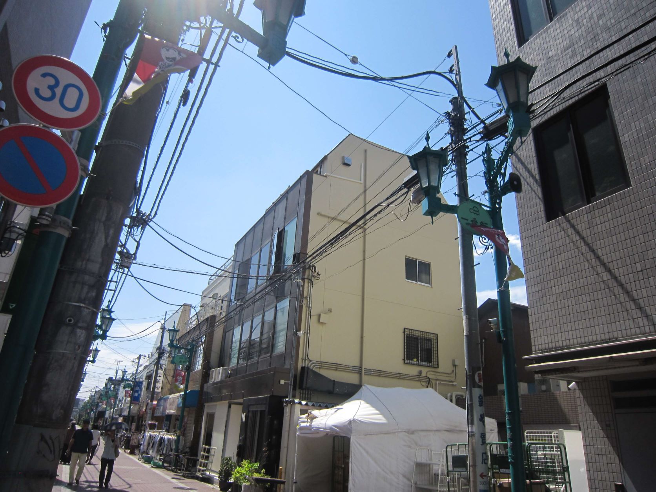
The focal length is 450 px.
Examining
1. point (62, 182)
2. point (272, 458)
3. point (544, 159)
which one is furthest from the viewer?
point (272, 458)

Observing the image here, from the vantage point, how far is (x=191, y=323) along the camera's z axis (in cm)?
3453

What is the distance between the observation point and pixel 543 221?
286 inches

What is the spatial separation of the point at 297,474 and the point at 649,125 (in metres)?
12.9

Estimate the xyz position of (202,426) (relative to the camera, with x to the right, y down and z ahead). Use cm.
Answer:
(-658, 943, 2372)

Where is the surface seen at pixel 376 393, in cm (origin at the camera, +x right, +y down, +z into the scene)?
(144, 433, 1333)

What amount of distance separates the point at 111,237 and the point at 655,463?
6.53 metres

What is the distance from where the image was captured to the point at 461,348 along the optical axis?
18.9 metres

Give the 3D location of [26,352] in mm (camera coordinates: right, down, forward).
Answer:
(-2134, 752, 3215)

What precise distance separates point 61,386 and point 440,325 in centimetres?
1713

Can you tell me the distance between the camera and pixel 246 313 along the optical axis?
22156 mm

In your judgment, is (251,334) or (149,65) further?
(251,334)

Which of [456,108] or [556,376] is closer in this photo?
[556,376]

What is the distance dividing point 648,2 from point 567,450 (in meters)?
7.79

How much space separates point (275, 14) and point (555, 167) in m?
5.19

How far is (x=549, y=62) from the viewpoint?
7754mm

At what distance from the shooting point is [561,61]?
7.52 m

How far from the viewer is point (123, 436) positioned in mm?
36938

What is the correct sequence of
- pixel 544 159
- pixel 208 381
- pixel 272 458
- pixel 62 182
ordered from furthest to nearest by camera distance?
pixel 208 381 → pixel 272 458 → pixel 544 159 → pixel 62 182

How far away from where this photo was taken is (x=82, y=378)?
386 cm

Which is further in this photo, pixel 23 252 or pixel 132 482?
pixel 132 482

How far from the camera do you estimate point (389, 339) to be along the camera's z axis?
17547 mm

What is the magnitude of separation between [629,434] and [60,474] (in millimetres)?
16474
